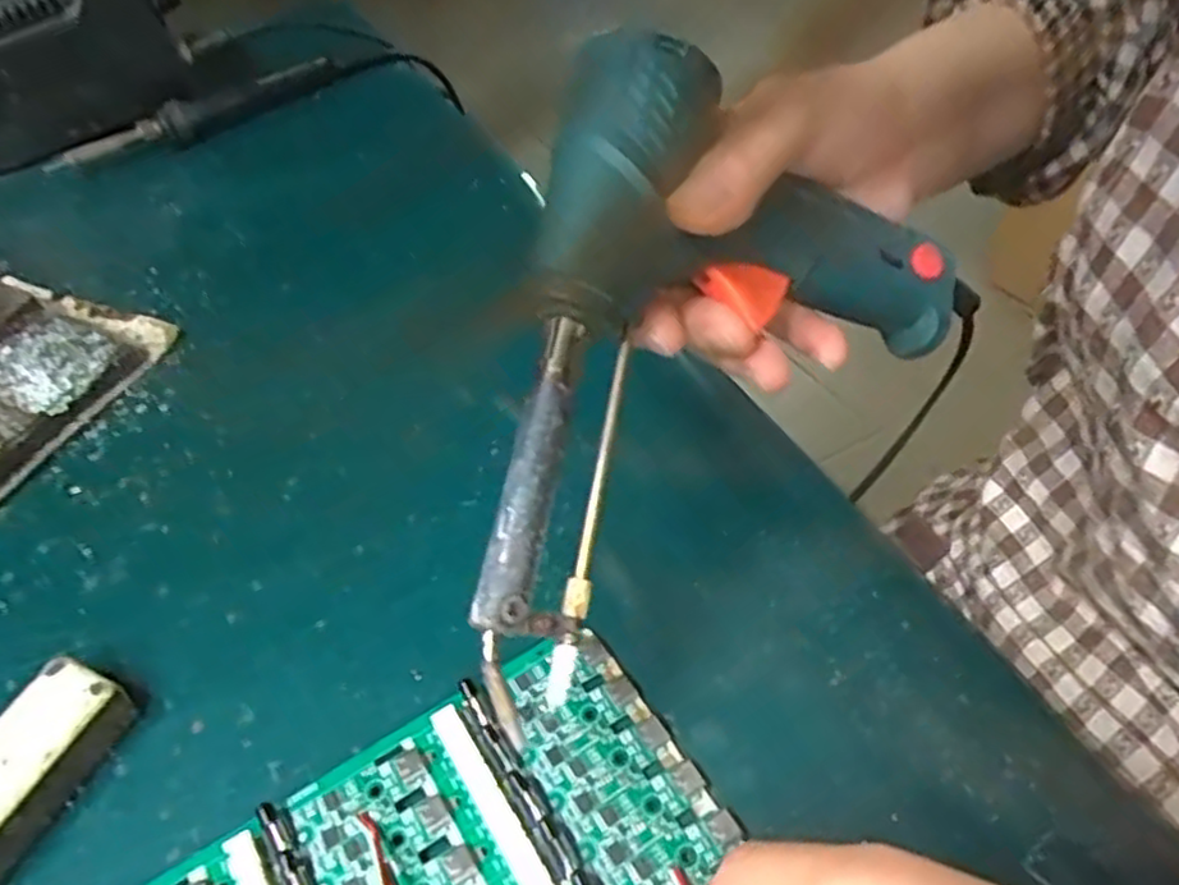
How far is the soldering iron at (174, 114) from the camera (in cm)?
52.9
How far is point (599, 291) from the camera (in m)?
0.209
